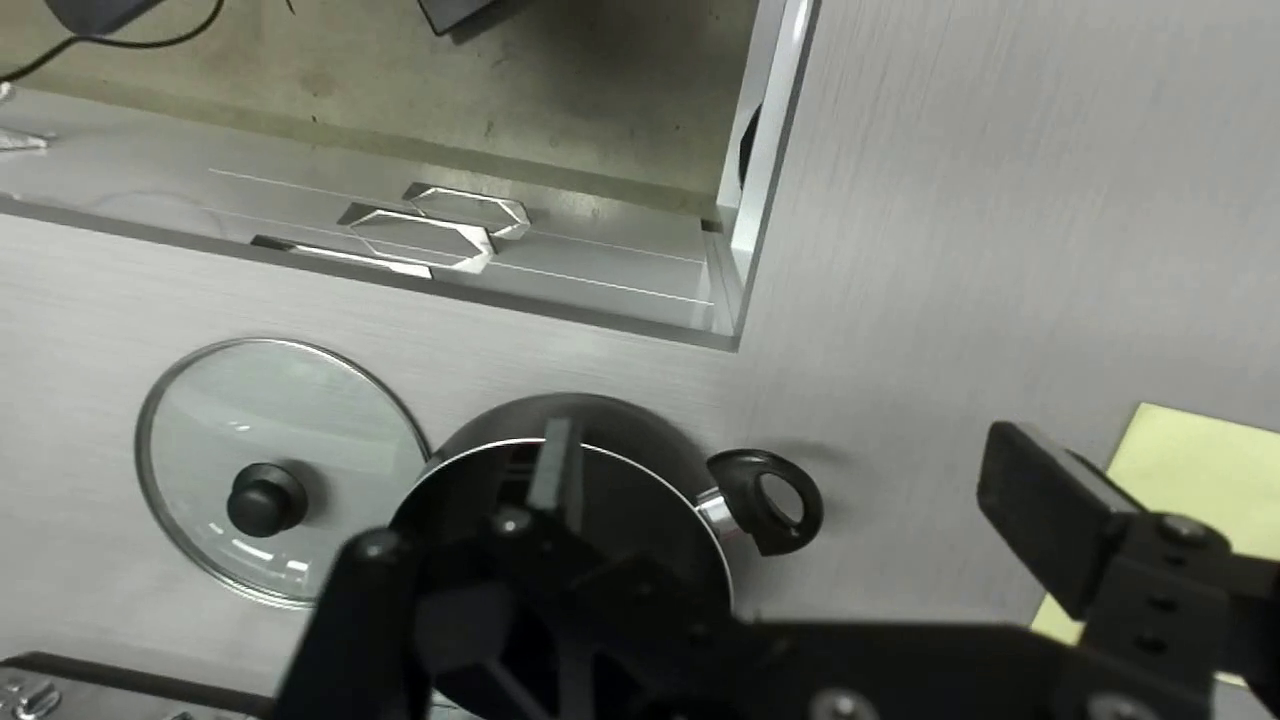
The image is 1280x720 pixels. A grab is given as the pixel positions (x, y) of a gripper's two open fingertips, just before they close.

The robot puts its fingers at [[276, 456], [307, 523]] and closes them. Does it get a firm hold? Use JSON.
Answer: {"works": true}

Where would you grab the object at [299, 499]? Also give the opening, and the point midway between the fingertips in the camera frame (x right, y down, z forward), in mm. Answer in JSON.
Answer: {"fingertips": [[260, 442], [294, 541]], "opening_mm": 90, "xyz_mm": [-290, 103, 583]}

